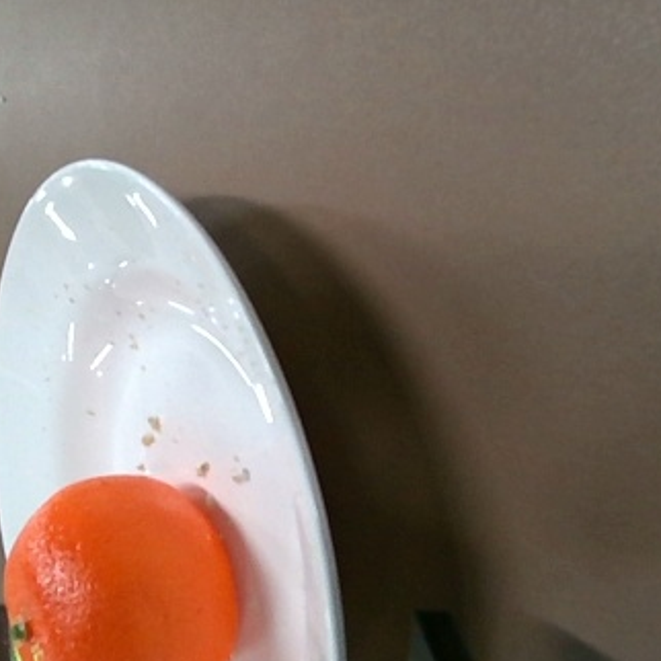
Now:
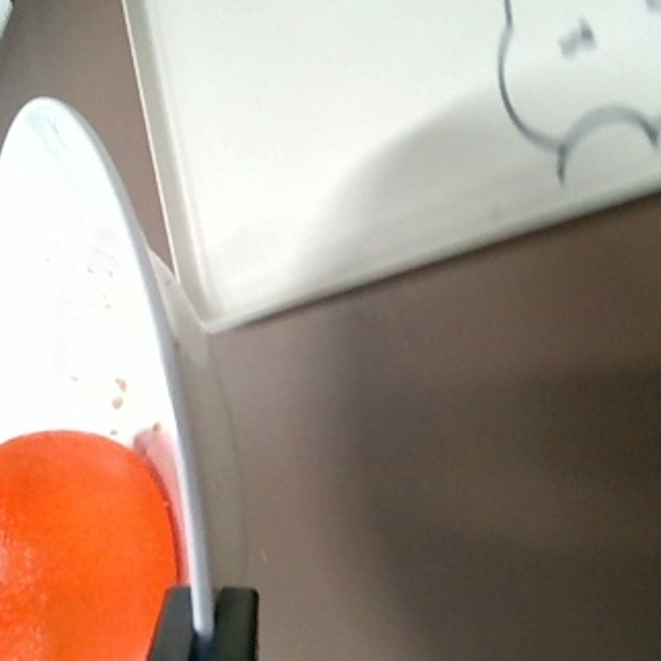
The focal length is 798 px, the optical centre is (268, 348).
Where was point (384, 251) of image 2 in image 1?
out of view
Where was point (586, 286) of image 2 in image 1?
out of view
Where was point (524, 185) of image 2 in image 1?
out of view
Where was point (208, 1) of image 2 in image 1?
out of view
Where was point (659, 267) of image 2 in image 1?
out of view
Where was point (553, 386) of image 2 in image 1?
out of view
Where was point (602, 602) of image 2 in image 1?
out of view
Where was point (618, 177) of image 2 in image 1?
out of view
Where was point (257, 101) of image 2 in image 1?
out of view
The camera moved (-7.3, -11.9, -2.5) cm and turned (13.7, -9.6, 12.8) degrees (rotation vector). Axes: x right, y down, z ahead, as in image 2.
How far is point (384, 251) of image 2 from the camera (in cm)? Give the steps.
In image 1: out of view, so can't triangulate
Depth by eye ≈ 29.5 cm
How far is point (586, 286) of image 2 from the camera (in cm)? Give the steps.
In image 1: out of view, so can't triangulate
Depth by eye ≈ 22.4 cm
